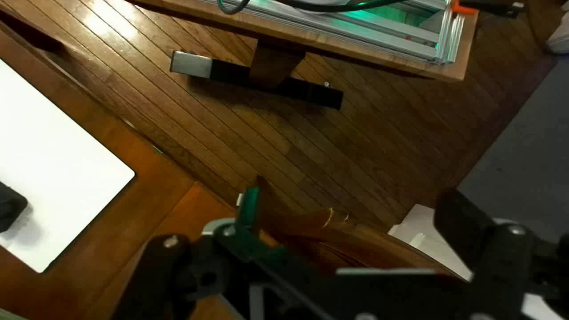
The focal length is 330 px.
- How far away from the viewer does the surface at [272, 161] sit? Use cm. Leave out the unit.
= 135.6
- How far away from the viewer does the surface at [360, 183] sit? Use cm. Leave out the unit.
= 144.3
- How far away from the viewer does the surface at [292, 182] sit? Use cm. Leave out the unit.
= 138.3
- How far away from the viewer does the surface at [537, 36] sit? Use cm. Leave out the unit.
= 151.7
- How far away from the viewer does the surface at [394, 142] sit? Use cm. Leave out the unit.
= 145.1
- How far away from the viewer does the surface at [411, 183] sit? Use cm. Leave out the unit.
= 149.0
